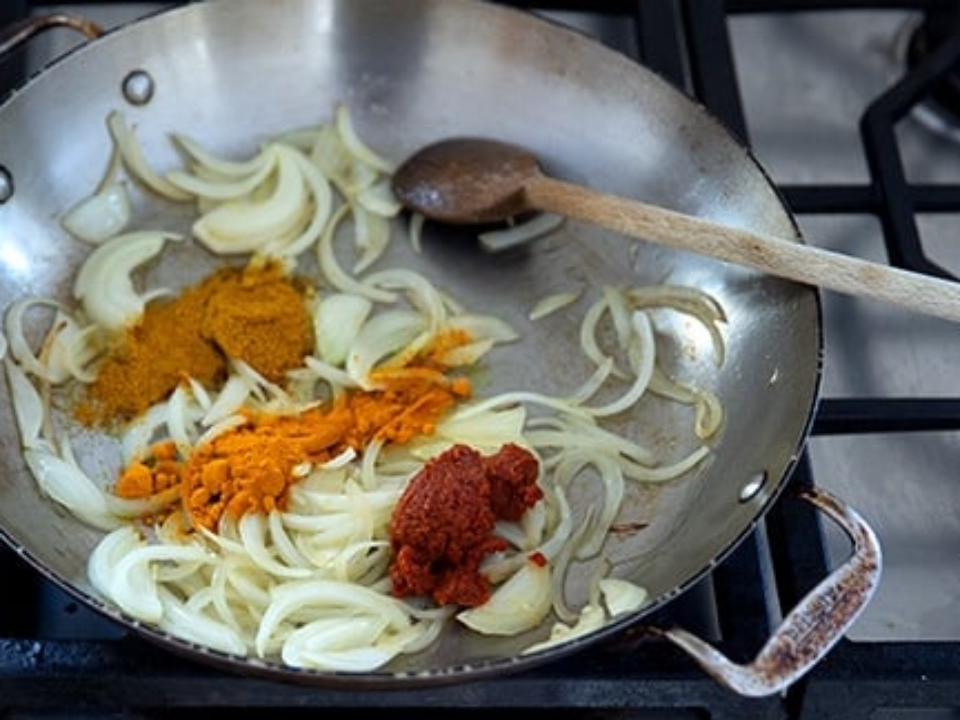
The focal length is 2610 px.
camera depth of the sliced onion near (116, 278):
39 in.
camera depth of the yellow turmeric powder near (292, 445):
37 in.
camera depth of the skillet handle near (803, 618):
33 in.
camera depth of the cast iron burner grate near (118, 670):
34 in.
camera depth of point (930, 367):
39 in.
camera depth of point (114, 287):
39 in.
